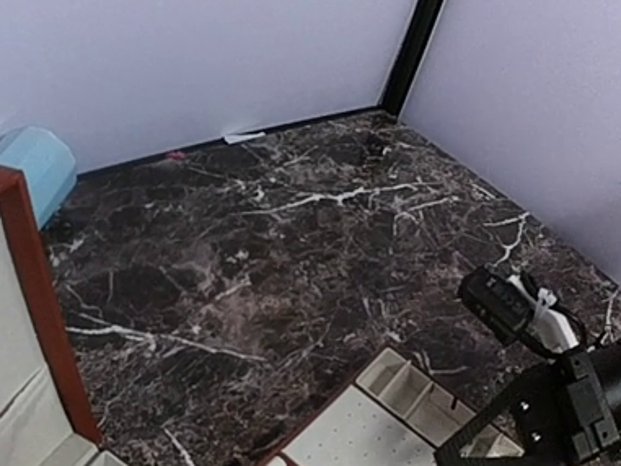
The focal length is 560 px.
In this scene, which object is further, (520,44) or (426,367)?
(520,44)

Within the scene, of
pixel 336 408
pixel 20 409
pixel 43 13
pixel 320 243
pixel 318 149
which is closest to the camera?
pixel 20 409

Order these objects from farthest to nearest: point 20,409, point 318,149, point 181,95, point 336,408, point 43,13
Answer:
point 318,149, point 181,95, point 43,13, point 336,408, point 20,409

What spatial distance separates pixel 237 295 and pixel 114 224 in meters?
0.14

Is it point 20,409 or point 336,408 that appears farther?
point 336,408

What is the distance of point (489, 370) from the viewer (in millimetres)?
511

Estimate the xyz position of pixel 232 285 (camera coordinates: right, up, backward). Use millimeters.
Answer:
(-70, -48, -500)

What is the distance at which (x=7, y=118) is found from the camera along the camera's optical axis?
18.60 inches

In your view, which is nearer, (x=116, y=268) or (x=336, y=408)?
(x=336, y=408)

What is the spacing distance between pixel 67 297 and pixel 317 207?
303mm

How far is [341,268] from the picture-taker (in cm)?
56.7

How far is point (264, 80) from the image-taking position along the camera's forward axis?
28.28 inches

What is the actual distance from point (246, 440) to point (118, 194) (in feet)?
0.98

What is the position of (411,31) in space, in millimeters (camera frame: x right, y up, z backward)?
(174, 336, -891)

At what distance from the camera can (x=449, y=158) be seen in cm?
84.7

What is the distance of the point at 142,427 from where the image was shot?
36.4 cm

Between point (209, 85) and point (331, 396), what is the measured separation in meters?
0.40

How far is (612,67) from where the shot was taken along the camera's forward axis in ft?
2.31

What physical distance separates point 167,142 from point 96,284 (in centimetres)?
25.4

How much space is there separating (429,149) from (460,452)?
59.9cm

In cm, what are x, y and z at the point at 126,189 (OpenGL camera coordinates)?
(-19.2, 4.6, -56.3)

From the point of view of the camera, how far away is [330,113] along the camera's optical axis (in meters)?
0.88

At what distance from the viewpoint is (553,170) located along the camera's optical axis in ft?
2.67
